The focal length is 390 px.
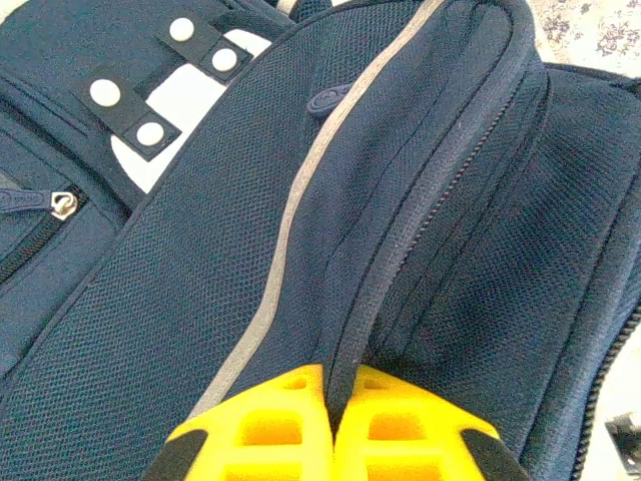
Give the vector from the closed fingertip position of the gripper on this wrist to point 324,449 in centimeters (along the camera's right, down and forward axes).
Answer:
(-0.2, -0.4, -3.5)

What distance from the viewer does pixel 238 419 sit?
2.63 inches

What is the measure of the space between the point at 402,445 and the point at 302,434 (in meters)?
0.016

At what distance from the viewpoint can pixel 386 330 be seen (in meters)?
0.096

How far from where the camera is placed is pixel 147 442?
13.3cm

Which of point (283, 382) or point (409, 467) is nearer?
point (409, 467)

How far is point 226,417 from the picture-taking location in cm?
6.7

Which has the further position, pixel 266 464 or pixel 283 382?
pixel 283 382

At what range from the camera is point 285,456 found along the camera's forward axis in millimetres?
58

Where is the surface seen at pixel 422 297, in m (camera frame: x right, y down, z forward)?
(0.024, 0.014, 0.099)

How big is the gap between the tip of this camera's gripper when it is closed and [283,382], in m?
0.017

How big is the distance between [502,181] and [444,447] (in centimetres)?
6.8

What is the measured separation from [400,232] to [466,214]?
0.036 meters

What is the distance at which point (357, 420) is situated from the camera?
0.216 ft

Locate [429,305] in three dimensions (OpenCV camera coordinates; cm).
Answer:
(2.6, 1.6, 9.8)

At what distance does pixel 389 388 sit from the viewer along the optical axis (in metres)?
0.077

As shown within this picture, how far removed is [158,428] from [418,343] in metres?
0.096

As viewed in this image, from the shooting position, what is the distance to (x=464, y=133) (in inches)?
2.87

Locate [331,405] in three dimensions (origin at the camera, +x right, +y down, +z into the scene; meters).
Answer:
(0.001, 0.030, 0.071)

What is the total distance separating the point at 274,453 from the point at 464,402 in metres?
0.047

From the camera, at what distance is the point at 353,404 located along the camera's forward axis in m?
0.071

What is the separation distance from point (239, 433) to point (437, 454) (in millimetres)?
31
